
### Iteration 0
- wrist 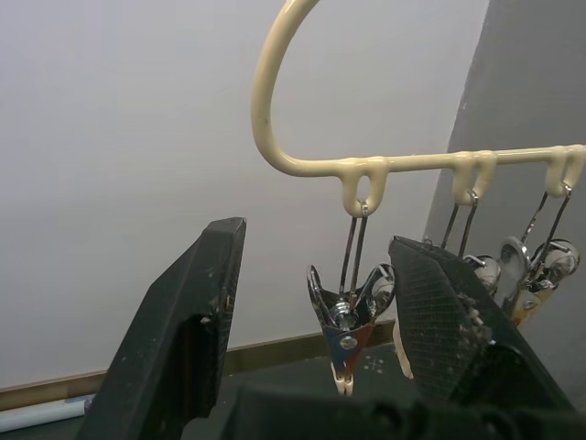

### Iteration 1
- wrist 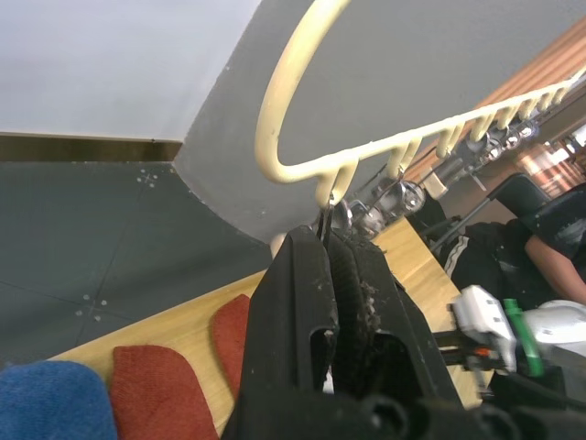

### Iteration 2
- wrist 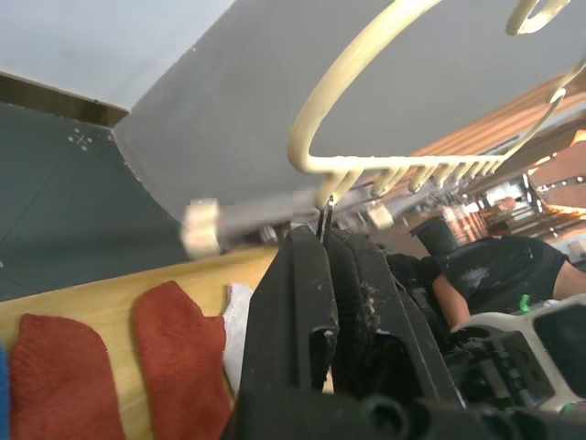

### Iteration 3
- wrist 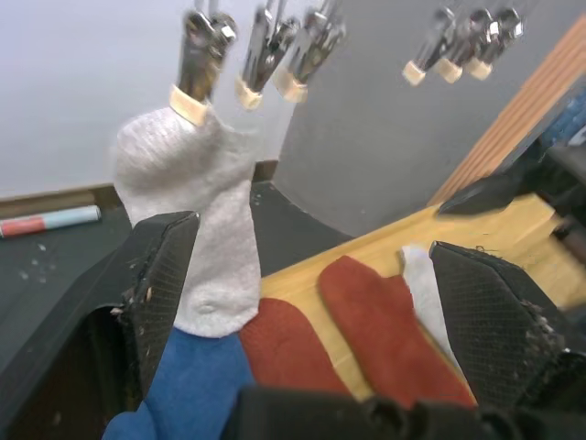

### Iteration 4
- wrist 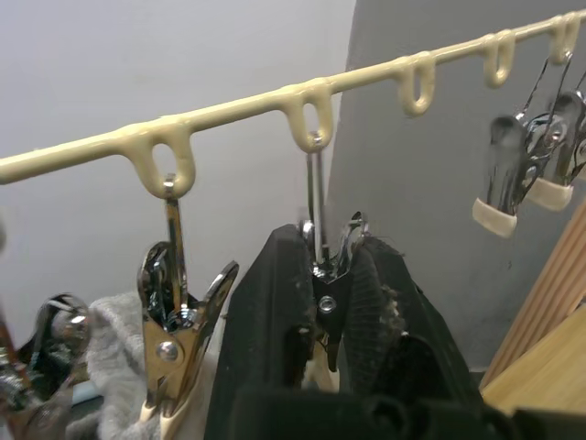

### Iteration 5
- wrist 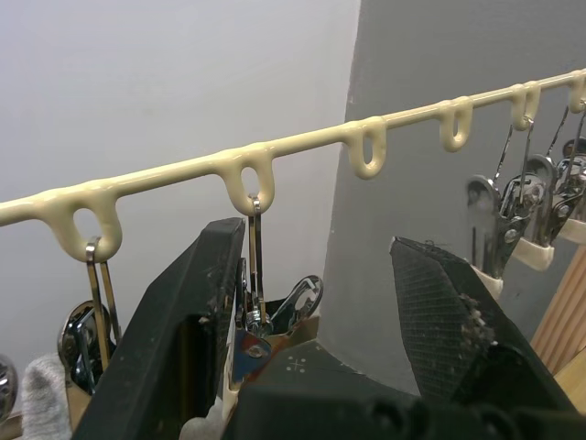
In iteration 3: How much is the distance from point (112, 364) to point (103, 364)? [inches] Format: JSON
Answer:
{"estimate_in": 0.1}
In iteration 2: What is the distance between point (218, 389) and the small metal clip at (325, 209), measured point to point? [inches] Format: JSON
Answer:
{"estimate_in": 10.8}
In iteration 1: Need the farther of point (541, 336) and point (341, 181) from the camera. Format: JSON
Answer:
{"estimate": "point (541, 336)"}
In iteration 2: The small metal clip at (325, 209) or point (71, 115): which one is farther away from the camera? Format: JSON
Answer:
{"estimate": "point (71, 115)"}
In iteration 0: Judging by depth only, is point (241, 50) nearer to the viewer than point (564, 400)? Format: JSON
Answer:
{"estimate": false}
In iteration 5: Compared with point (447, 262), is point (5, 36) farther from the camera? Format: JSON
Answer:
{"estimate": true}
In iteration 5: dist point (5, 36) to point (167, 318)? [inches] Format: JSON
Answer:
{"estimate_in": 22.8}
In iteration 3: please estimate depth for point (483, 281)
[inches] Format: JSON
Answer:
{"estimate_in": 3.2}
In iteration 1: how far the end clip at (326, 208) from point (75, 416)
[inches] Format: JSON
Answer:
{"estimate_in": 9.2}
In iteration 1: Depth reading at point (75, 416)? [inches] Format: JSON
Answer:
{"estimate_in": 8.8}
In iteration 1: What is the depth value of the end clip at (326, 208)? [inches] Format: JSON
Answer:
{"estimate_in": 3.6}
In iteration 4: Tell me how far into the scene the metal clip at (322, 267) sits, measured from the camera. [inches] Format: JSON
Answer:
{"estimate_in": 3.7}
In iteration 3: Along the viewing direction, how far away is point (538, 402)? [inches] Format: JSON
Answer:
{"estimate_in": 2.5}
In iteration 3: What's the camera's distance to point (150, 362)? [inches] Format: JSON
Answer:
{"estimate_in": 2.8}
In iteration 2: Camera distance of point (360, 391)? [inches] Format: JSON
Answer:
{"estimate_in": 2.6}
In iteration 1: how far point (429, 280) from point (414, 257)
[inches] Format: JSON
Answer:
{"estimate_in": 2.2}
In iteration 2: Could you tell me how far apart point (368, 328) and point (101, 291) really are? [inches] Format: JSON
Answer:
{"estimate_in": 11.1}
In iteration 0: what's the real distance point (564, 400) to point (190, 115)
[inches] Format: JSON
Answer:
{"estimate_in": 23.5}
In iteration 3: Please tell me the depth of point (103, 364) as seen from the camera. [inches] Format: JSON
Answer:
{"estimate_in": 2.4}
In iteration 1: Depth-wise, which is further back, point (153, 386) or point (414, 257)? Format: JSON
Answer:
{"estimate": "point (414, 257)"}
